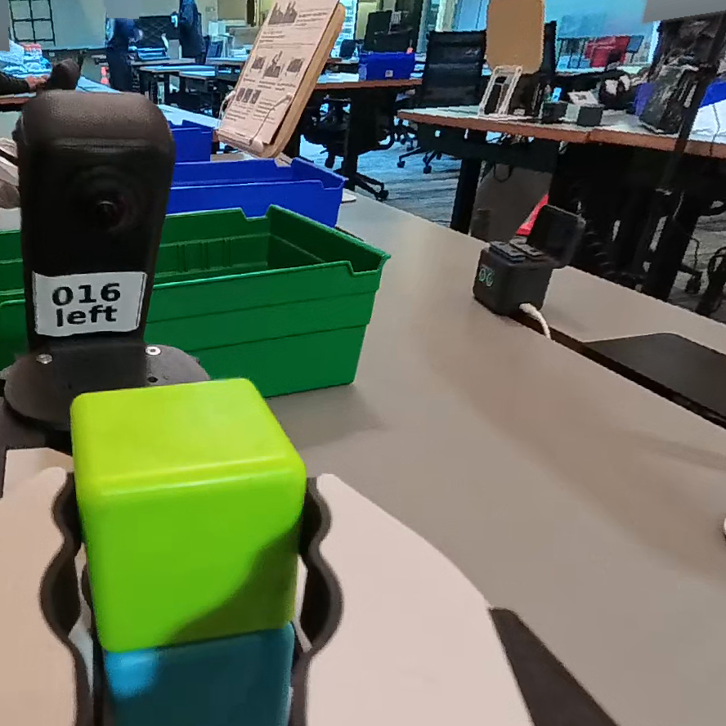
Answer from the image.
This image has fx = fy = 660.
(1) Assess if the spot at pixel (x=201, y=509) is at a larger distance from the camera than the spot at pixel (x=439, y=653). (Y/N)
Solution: Y
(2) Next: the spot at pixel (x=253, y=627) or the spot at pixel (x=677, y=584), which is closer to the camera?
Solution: The spot at pixel (x=253, y=627)
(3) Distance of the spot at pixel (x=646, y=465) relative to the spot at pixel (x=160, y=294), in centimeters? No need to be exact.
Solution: About 34 cm
